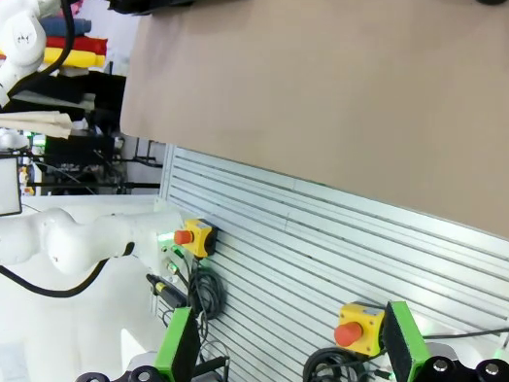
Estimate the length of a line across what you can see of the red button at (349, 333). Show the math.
Real size ≈ 4.5 cm
Endpoints: (335, 338), (361, 329)
Size in pixels = √((361 - 335)² + (338 - 329)²) = 28 px
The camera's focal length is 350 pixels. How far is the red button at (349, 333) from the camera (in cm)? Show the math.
Distance = focal length × real size / size in pixels = 350 × 4.5 / 28 = 56.2 cm
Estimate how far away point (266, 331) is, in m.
0.810
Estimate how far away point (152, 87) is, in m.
0.840
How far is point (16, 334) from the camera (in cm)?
121.3
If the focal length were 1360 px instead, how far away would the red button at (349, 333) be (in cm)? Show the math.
Distance = focal length × real size / size in pixels = 1360 × 4.5 / 28 = 218.6 cm
